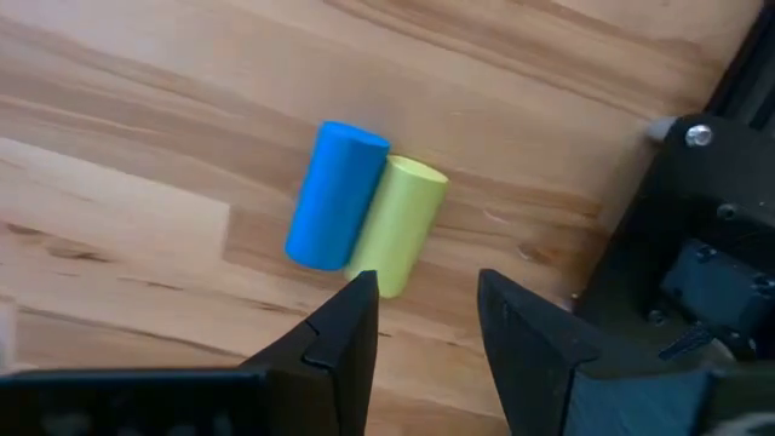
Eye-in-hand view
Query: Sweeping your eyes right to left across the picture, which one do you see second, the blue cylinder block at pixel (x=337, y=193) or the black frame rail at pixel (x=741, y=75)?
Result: the blue cylinder block
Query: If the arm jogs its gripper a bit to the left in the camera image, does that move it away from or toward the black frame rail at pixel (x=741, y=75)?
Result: away from
